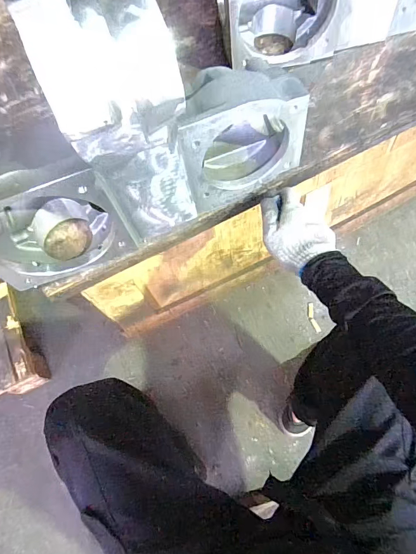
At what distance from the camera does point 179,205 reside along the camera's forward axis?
546mm

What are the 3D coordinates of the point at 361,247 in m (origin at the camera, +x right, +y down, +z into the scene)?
(0.463, -0.089, 1.123)

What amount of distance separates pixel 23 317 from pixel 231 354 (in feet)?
1.905

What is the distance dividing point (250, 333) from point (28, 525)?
71.6cm

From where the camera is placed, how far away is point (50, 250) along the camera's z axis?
0.590 meters

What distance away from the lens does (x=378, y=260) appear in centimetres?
110.6

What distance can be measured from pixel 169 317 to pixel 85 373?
0.275 m

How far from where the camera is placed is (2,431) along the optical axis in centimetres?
94.2

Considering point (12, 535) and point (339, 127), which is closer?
point (339, 127)

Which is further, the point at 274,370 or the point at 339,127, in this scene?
the point at 274,370

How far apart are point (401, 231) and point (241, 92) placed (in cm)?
85.6

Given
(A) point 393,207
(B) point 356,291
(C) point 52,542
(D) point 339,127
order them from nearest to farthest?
1. (B) point 356,291
2. (D) point 339,127
3. (C) point 52,542
4. (A) point 393,207

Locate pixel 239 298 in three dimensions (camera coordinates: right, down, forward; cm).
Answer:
(8.9, 6.0, 106.1)

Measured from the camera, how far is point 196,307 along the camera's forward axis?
1.057 metres

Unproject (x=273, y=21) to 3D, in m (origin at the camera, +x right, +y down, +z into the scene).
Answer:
(0.123, -0.481, 0.700)

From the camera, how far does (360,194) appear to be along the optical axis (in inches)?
38.43

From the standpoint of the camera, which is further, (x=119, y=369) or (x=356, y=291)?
(x=119, y=369)

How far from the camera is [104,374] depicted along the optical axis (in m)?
1.020

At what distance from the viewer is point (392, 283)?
3.555ft

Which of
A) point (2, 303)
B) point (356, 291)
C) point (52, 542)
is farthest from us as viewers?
point (2, 303)

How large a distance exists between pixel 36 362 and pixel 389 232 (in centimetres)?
108.5

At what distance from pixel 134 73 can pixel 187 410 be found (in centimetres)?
82.6

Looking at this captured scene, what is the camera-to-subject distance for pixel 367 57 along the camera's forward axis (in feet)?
2.250
